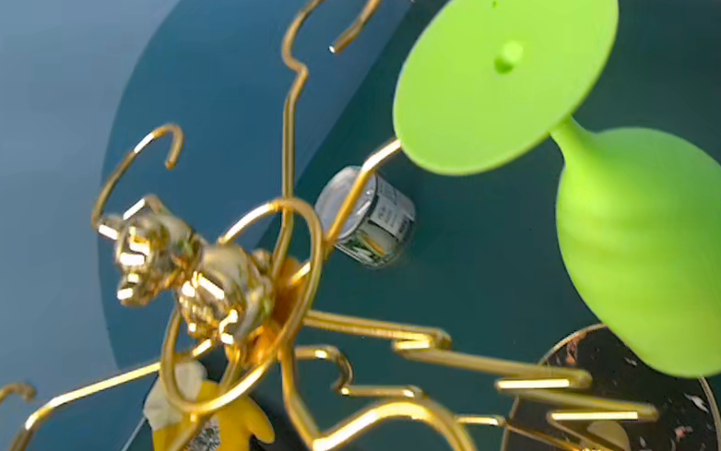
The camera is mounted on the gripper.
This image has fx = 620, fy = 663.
Input: I'd like to know the distance between the surface at <251, 17> and the surface at <651, 306>. I need it in inches.
Output: 26.4
Input: I'd like to know the distance between the surface at <196, 23> and the surface at <255, 71>. I need it in inches.
Output: 3.2
Input: Estimate how far from the lens the surface at <255, 71> is. I need it in inches.
Output: 32.0
